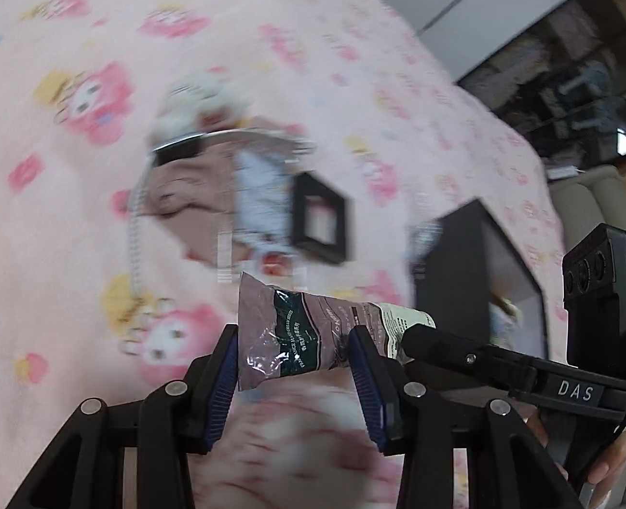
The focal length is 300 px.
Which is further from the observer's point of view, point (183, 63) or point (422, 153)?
point (422, 153)

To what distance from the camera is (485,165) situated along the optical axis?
2.423 ft

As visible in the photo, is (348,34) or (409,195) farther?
(348,34)

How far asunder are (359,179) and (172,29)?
0.966 ft

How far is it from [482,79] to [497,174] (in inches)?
49.61

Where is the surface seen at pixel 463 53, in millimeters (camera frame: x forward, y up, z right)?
(1361, 1253, 970)

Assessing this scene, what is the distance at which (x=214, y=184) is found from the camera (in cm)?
22.2

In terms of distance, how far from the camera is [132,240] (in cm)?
18.2

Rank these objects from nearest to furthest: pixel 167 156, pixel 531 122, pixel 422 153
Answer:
pixel 167 156
pixel 422 153
pixel 531 122

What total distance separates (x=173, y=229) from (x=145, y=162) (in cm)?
6.3

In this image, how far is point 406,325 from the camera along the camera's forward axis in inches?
6.00

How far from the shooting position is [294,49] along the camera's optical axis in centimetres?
33.9

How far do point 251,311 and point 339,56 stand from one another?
52.4 cm

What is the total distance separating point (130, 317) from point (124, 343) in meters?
0.018

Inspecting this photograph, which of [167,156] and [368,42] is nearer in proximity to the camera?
[167,156]

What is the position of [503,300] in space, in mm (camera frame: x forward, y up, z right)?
(467, -84, 358)

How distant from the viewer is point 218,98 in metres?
0.223

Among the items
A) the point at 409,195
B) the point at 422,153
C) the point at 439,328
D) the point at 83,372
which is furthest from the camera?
the point at 422,153

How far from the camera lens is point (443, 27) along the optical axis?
1.275m

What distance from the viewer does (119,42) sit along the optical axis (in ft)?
0.642

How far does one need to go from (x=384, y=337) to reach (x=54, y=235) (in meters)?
0.217

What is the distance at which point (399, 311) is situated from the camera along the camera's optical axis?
15.8 centimetres

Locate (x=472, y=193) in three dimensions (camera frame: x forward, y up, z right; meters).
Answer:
(0.578, 0.135, 0.355)
